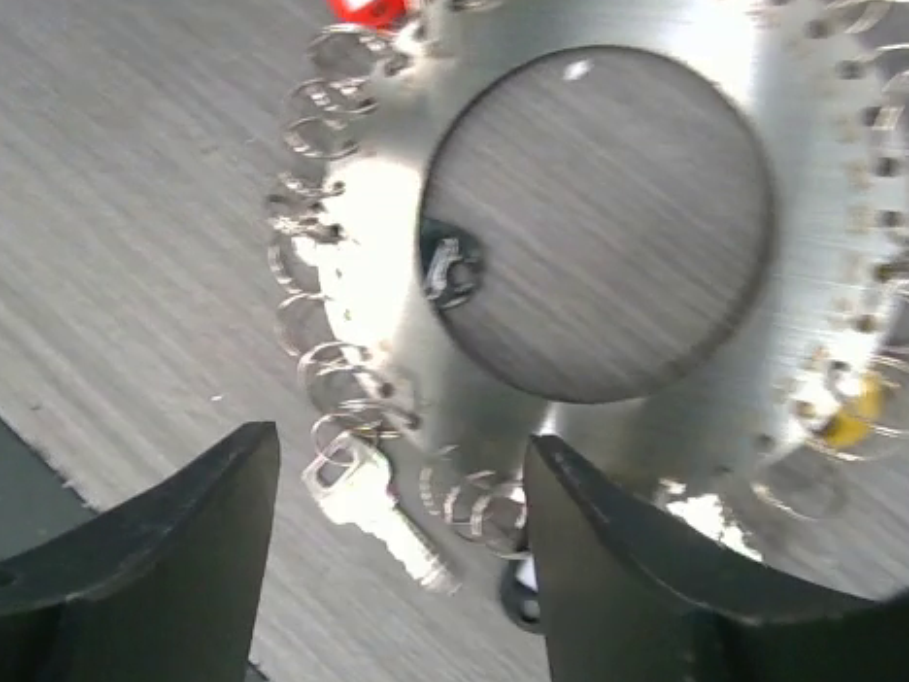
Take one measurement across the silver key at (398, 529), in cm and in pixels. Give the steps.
Actual size ≈ 5.2 cm
Endpoints: (323, 454), (456, 587)
Apparent size = √((456 − 323)² + (587 − 454)²) = 188 px
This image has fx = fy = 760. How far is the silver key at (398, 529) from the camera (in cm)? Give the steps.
Depth = focal length × actual size ÷ apparent size = 760 × 5.2 ÷ 188 = 21.0 cm
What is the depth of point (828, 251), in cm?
17.4
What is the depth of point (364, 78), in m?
0.204
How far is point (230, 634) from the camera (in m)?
0.116
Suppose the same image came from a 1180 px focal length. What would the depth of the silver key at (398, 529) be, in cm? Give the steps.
Depth = focal length × actual size ÷ apparent size = 1180 × 5.2 ÷ 188 = 32.6 cm
